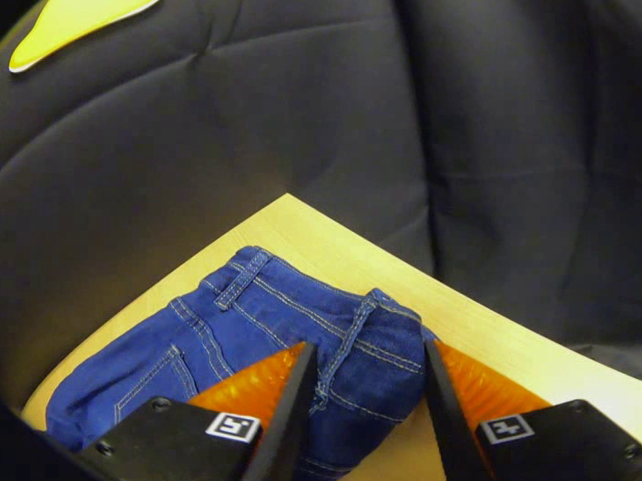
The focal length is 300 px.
Prompt: I want the one farther from the camera, the point at x=396, y=144 or the jeans at x=256, y=333.
Response: The point at x=396, y=144

Prompt: What's the camera-distance offset of the point at x=444, y=116 beyond the point at x=248, y=314?
Response: 0.159 m

Prompt: How far off is the point at x=582, y=218 from whoever took this picture?
Response: 0.283 m

Prompt: Determine the distance from the point at x=248, y=314 to the jeans at x=256, y=333.
Response: 0.017 m

Prompt: Depth of the point at x=491, y=280 from the viewer?
Response: 0.448 m

